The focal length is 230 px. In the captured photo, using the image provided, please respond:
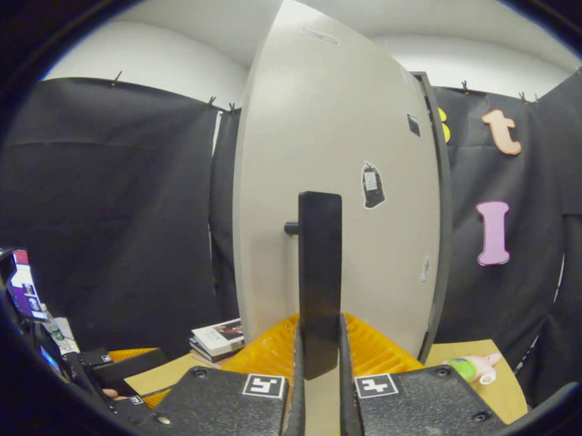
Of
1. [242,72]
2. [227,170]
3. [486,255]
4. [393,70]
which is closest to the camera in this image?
[393,70]

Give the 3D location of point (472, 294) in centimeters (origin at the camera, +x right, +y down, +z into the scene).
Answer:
(77.5, 37.6, 68.0)

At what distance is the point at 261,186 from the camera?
5.94 inches

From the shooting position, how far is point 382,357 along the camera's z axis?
0.079 meters

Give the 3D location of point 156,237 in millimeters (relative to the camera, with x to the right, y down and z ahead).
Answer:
(-608, 91, 874)

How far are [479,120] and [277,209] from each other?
118.7cm

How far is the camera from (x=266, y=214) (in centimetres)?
15.2

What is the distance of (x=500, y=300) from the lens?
597 millimetres

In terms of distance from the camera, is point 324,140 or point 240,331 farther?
point 240,331

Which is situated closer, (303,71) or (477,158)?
(303,71)

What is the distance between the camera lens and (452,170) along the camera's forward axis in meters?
0.775

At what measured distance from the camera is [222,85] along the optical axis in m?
1.589

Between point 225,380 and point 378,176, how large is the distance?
0.785 ft

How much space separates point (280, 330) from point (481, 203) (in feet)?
3.304

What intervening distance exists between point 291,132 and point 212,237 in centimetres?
105.9

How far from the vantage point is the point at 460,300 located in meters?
0.704

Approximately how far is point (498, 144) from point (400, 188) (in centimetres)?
96.9

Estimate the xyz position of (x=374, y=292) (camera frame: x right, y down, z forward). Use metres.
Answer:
(0.088, 0.091, 0.216)

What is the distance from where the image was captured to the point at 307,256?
0.413ft

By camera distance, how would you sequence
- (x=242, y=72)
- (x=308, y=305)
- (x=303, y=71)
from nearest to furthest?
1. (x=308, y=305)
2. (x=303, y=71)
3. (x=242, y=72)

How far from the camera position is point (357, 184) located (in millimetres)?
206

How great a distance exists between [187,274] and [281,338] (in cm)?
101.7
